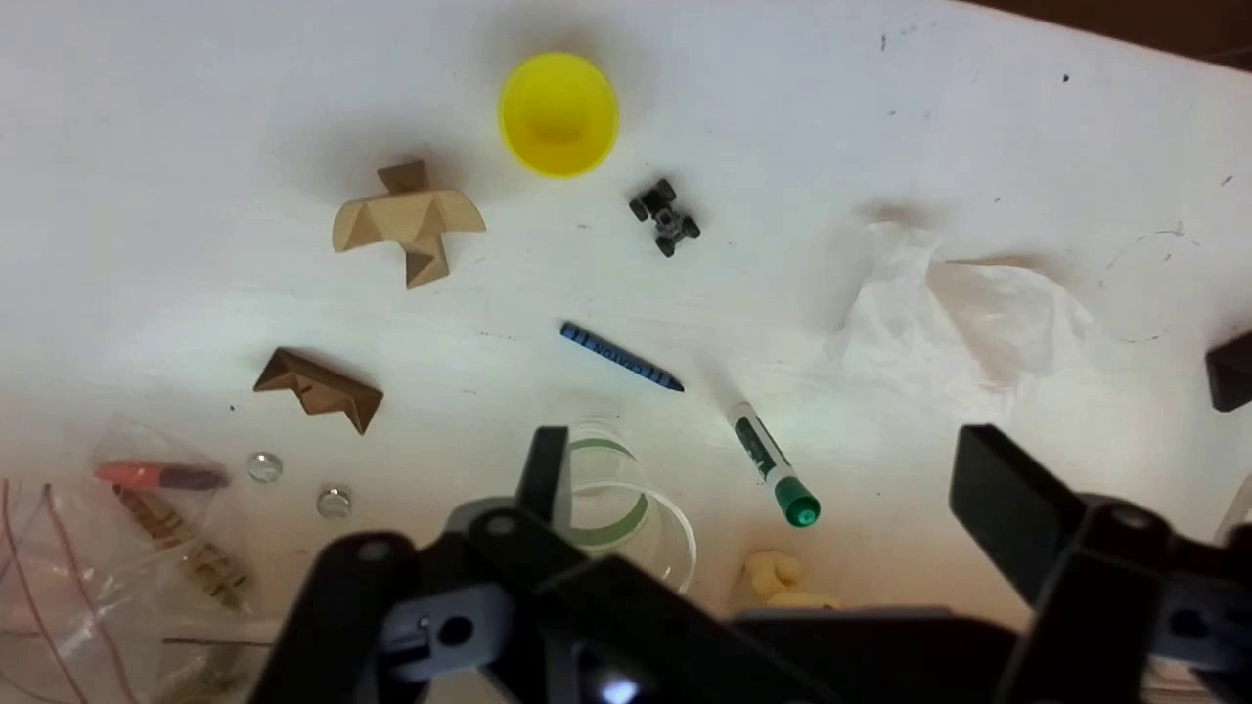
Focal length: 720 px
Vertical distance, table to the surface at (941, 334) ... 0.024 m
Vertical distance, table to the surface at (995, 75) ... 0.000 m
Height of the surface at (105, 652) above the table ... 0.102 m
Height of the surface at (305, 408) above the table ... 0.018 m
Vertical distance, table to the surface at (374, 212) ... 0.040 m
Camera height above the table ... 0.404 m
